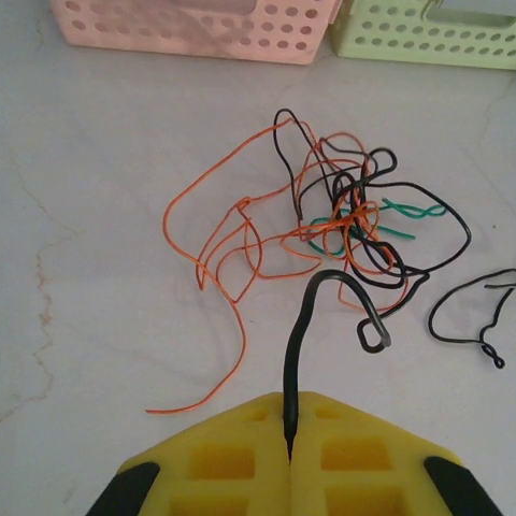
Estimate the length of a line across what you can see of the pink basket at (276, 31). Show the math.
True size ≈ 18.8 cm
Opposite edges: (62, 32), (324, 32)
Apparent size = 324 - 62 = 262 px
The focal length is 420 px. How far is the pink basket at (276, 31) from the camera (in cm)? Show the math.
Distance from the camera = focal length · true size / apparent size = 420 · 18.8 / 262 = 30.1 cm
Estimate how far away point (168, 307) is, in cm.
26.2
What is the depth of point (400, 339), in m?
0.29
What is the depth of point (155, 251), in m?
0.27
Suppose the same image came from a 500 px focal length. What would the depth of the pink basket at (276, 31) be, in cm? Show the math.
Distance from the camera = focal length · true size / apparent size = 500 · 18.8 / 262 = 35.9 cm
